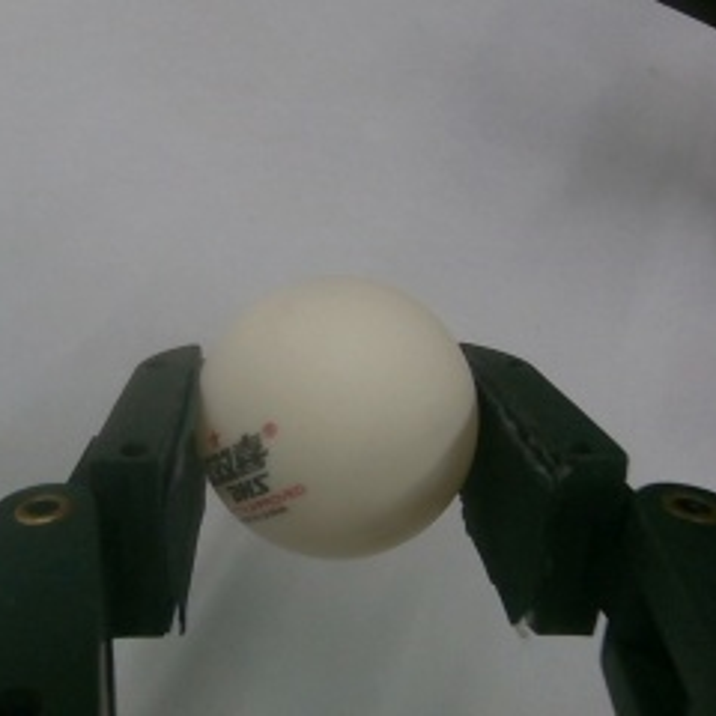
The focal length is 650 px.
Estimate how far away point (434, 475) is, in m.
0.073
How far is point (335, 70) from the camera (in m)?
0.267
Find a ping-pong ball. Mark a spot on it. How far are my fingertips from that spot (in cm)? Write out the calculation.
Where the fingertips would meet: at (320, 401), depth ≈ 11.4 cm
Ping-pong ball: at (338, 392), depth ≈ 7.1 cm
Forward = object depth − fingertip depth = 7.1 − 11.4 = -4.3 cm
Right of the fingertips ≈ -0.2 cm
Down from the fingertips ≈ -0.4 cm
Distance = √(forward² + right² + down²) = √((-4.3)² + (-0.2)² + (-0.4)²) = 4.3 cm
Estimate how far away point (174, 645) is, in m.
0.136
